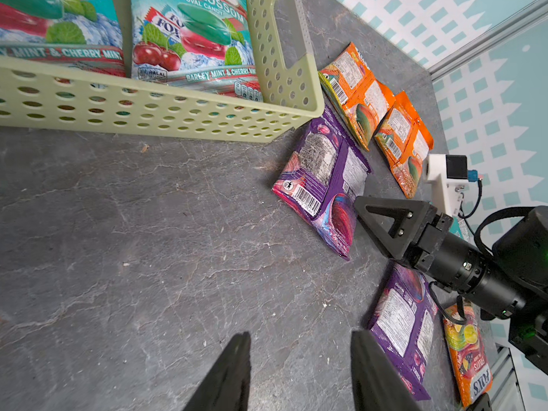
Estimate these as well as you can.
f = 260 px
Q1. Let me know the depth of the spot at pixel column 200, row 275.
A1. roughly 0.235 m

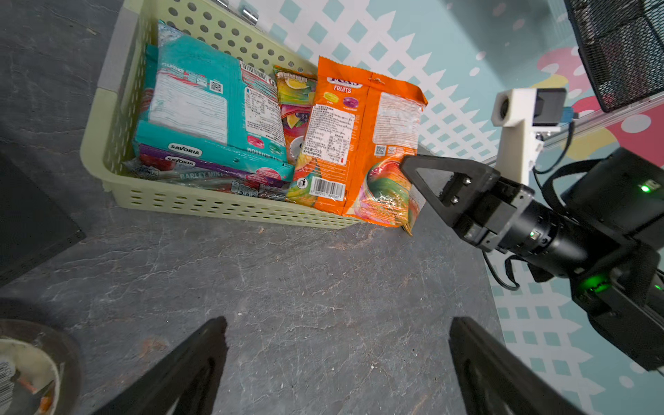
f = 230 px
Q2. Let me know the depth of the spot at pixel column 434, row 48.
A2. roughly 0.479 m

